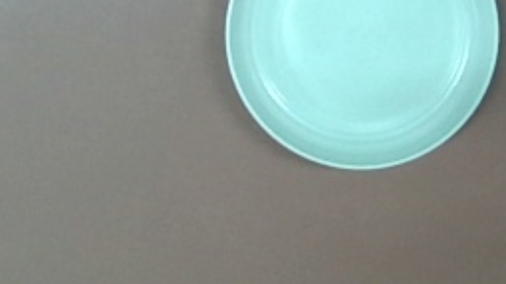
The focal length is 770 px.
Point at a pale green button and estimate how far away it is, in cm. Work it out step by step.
Position in the image: (364, 12)
Edge pixels: (227, 33), (497, 33)
Size in the image = 497 - 227 = 270 px
Real size ≈ 18.6 cm
Distance from the camera = focal length * real size / size in the image = 770 * 18.6 / 270 = 53.0 cm
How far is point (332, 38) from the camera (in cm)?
54.6
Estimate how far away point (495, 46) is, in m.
0.53
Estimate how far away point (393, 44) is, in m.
0.55
